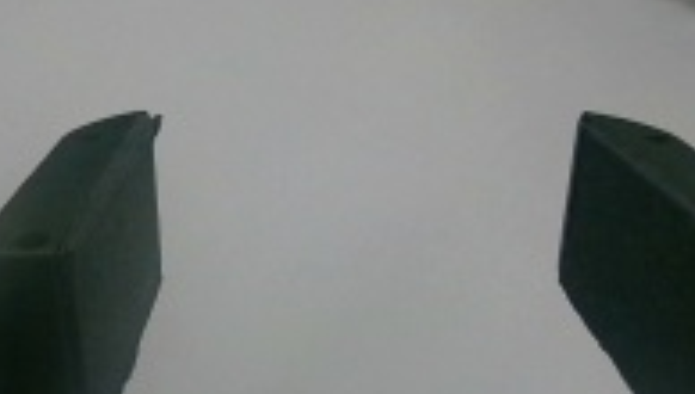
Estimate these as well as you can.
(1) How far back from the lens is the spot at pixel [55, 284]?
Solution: 0.073 metres or so.
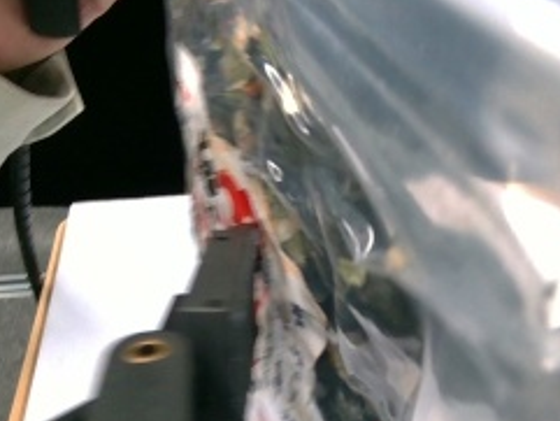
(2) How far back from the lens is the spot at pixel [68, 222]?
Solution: 0.458 metres or so.
